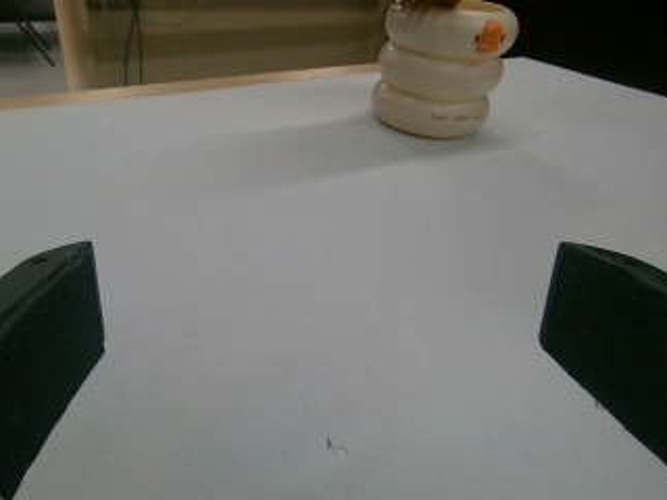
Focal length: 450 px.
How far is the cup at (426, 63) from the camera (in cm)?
36.2
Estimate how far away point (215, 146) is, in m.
0.35
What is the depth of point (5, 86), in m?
2.51
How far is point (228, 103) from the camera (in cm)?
42.6
